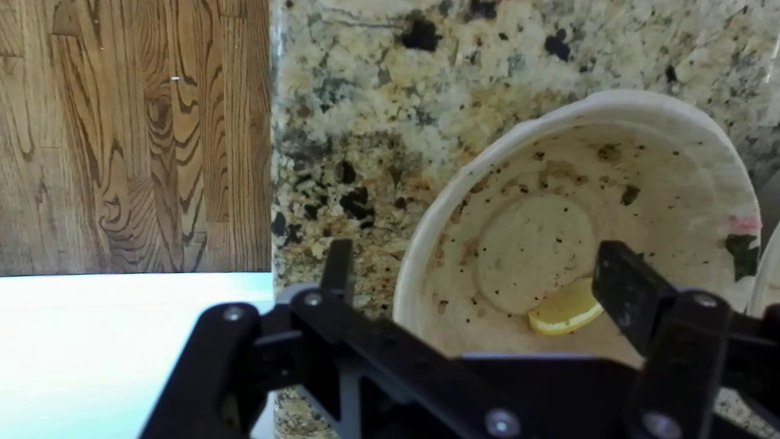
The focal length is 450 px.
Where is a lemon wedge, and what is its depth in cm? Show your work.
Position in the image: (564, 310)
Endpoints: (555, 292), (575, 330)
Span in the image = √((575 - 555)² + (330 - 292)²) = 43 px
Real span ≈ 2.7 cm
Depth = focal length × real span / span in the image = 450 × 2.7 / 43 = 28.3 cm
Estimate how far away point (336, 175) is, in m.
0.24
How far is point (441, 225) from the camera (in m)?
0.21
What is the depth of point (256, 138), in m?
1.11
